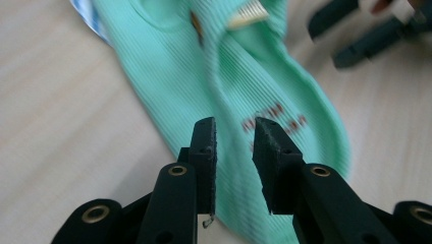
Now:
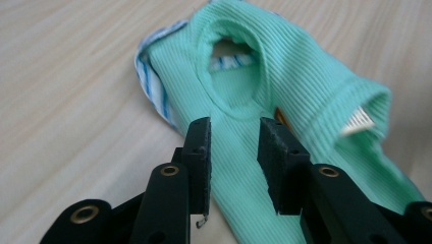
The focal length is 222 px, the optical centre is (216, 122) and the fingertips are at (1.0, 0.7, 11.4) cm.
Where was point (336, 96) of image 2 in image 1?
out of view
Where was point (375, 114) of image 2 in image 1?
[273, 12]
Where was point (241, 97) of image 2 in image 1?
[167, 12]
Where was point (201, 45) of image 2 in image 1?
out of view
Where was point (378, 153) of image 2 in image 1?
[284, 53]
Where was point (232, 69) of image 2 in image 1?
out of view
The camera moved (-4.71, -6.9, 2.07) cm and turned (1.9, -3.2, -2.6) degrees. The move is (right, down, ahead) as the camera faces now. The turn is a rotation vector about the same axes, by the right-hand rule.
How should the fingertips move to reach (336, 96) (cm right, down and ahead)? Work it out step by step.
Same point in image 1: out of view, so can't triangulate
Depth by eye ≈ 12.4 cm
Right of the camera = (x - centre x) · depth / focal length = (336 - 216) · 12.4 / 222 = 6.7 cm
Down from the camera = (y - centre y) · depth / focal length = (96 - 122) · 12.4 / 222 = -1.5 cm
Offset = (right, down, depth) - fingertips = (6.7, -1.5, 12.4) - (1.0, 0.7, 11.4) = (5.7, -2.2, 1.0) cm
Would closing now pinch that exact spot? no
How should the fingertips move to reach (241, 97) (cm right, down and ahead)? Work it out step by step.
Same point in image 1: (167, 12)
Lens distortion: small
Without the rotation = (167, 12) rotated by (-1.9, 3.2, 2.6) degrees = (185, 20)
Disparity in y = 20 - 97 = -77 px
Pixels from centre = 20 - 122 = -102 px
Depth = (focal length · move down - pixels from centre · move ahead) / disparity = (222 · (-6.9) - (-102) · 2.07) / (-77) = (-1531.8 - (-211.14)) / (-77) = -1320.66 / (-77) = 17.2 cm
Right of the camera = (x - centre x) · depth / focal length = (241 - 216) · 17.2 / 222 = 1.9 cm
Down from the camera = (y - centre y) · depth / focal length = (97 - 122) · 17.2 / 222 = -1.9 cm
Offset = (right, down, depth) - fingertips = (1.9, -1.9, 17.2) - (1.0, 0.7, 11.4) = (0.9, -2.6, 5.8) cm
Would closing now pinch that exact spot? no
